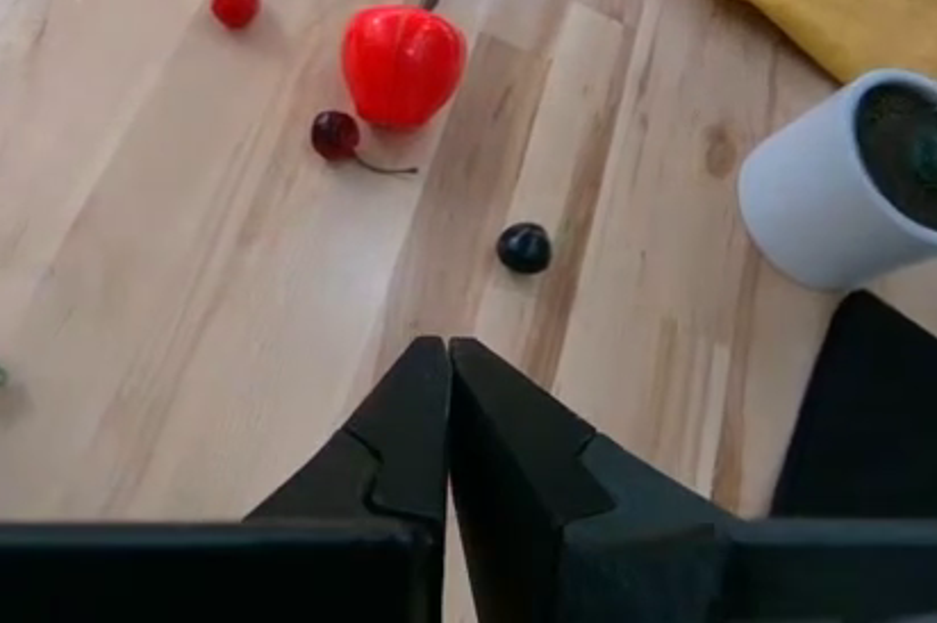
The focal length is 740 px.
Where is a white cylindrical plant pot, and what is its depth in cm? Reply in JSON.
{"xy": [828, 228], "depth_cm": 35.8}
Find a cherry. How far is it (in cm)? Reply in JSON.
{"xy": [333, 126], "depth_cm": 33.5}
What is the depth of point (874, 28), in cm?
45.8
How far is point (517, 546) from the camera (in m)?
0.070
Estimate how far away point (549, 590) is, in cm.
6.1
